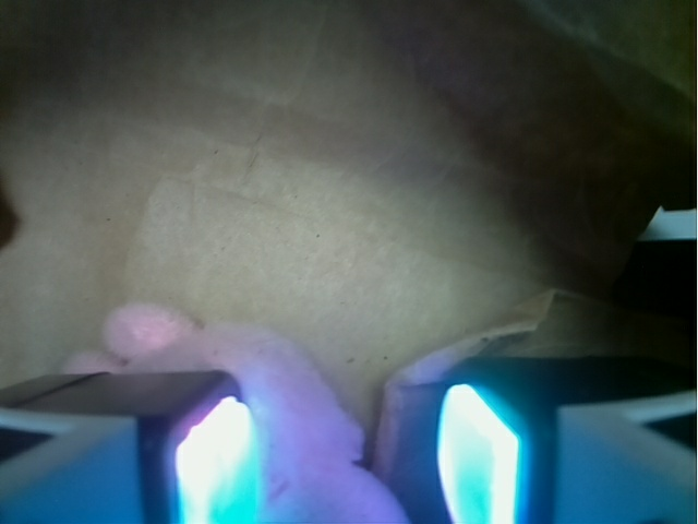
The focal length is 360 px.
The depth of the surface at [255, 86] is seven centimetres.
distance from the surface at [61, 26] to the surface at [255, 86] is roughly four centimetres
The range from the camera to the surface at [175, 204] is eight centimetres.
